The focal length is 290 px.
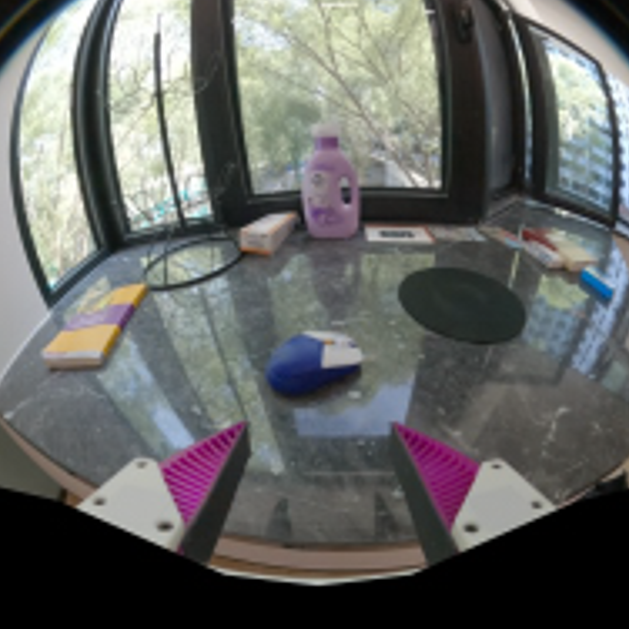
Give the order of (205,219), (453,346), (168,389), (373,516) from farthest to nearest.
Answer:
(205,219) → (453,346) → (168,389) → (373,516)

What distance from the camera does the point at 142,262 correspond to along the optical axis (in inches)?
27.50

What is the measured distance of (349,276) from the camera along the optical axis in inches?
20.11

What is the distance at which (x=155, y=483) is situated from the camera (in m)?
0.081

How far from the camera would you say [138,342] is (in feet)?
1.320

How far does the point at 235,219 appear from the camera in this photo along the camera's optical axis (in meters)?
0.768

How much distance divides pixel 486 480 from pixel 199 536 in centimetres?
10.4

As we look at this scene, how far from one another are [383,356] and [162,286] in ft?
1.504

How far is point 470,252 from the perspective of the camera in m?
0.572

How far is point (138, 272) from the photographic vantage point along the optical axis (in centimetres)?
64.4

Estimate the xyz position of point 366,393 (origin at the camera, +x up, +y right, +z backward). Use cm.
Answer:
(-8.3, 5.4, -29.8)

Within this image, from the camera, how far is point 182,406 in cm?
29.7

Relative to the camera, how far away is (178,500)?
77mm

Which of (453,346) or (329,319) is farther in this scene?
(329,319)

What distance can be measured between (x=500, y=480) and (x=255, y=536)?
7.52 inches

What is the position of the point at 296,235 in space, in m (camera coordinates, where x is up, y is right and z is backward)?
(0.195, -0.046, -0.707)

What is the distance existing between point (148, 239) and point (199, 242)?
23.9 centimetres

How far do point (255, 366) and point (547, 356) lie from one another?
388mm

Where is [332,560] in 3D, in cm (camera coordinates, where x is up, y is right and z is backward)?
(-19.7, 1.4, -17.0)

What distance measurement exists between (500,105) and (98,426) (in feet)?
4.775

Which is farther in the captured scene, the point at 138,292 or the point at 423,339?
the point at 138,292

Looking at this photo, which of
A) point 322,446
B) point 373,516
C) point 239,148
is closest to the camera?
point 373,516

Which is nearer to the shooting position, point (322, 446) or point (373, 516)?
point (373, 516)
